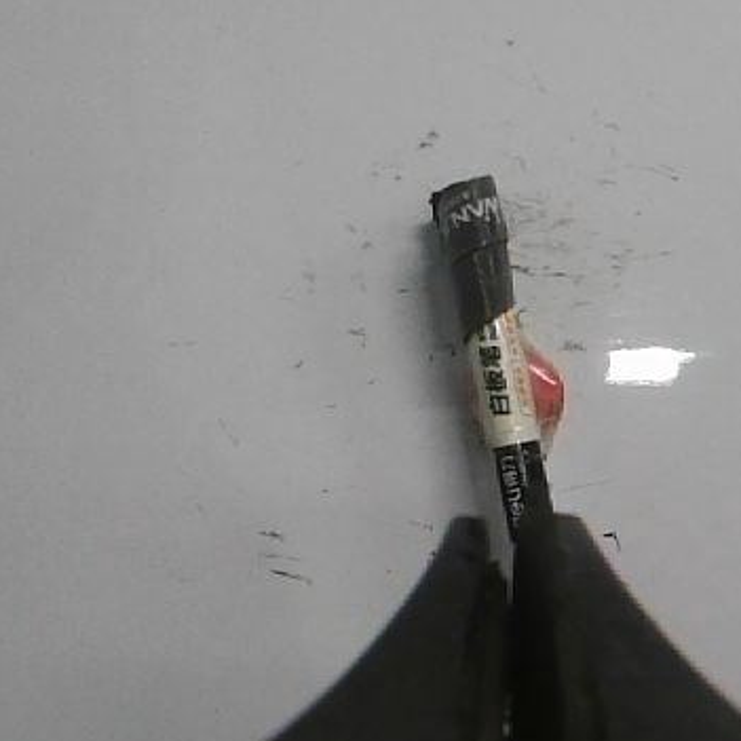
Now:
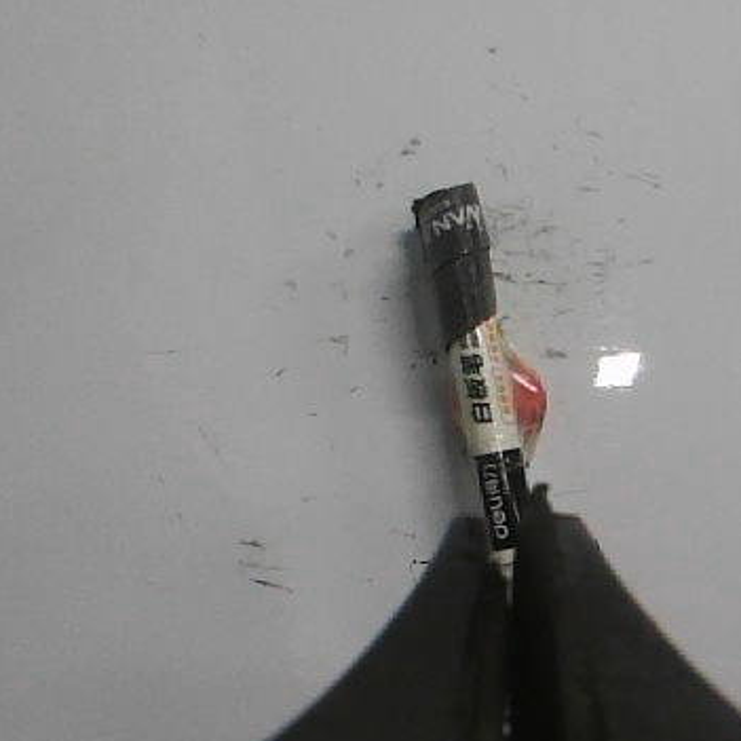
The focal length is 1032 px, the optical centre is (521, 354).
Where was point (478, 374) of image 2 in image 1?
[496, 366]
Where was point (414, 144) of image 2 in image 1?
[432, 136]
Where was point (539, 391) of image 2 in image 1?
[557, 384]
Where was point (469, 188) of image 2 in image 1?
[487, 181]
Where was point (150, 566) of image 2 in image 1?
[168, 557]
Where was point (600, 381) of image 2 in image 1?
[618, 373]
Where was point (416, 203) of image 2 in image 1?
[435, 196]
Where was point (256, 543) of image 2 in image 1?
[274, 534]
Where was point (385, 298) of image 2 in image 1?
[403, 291]
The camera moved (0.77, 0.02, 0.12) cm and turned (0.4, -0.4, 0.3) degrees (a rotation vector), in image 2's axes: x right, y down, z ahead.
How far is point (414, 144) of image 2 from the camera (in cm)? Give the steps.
In image 1: (432, 136)
Lens distortion: small
Without the rotation = (432, 136) rotated by (-0.4, 0.4, -0.3) degrees = (438, 144)
Parallax in x = 438 − 414 = 24 px
Pixels from centre = 438 − 521 = -83 px
Depth = (focal length × move right − pixels from centre × move ahead) / parallax = (1032 × 0.77 − (-83) × 0.12) / 24 = (794.64 − (-9.96)) / 24 = 804.6 / 24 = 33.5 cm
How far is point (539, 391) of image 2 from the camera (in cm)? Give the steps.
In image 1: (557, 384)
Lens distortion: small
Without the rotation = (557, 384) rotated by (-0.4, 0.4, -0.3) degrees = (564, 391)
Parallax in x = 564 − 539 = 25 px
Pixels from centre = 564 − 521 = 43 px
Depth = (focal length × move right − pixels from centre × move ahead) / parallax = (1032 × 0.77 − 43 × 0.12) / 25 = (794.64 − 5.16) / 25 = 789.48 / 25 = 31.6 cm
